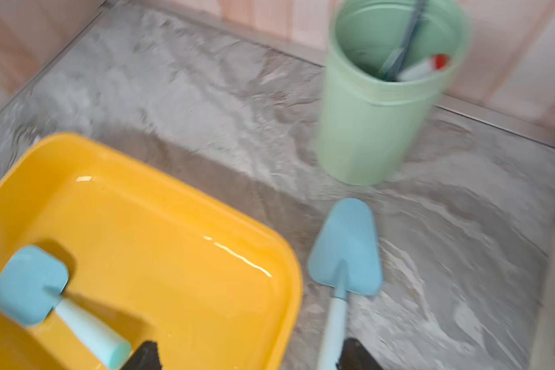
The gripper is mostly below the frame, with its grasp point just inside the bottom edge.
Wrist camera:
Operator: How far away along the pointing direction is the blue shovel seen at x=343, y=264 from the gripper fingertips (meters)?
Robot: Approx. 0.183 m
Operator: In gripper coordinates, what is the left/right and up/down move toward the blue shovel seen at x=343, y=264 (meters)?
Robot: 0.088 m right, 0.113 m down
